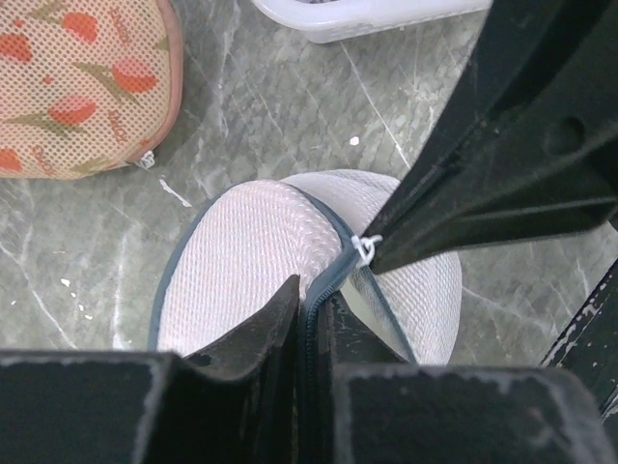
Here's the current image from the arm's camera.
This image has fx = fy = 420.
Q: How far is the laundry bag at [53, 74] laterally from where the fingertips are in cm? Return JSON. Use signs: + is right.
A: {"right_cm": -17.8}
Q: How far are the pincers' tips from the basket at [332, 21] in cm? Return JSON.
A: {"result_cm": 14.5}
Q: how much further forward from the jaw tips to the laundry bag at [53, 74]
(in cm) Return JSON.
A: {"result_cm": 17.1}
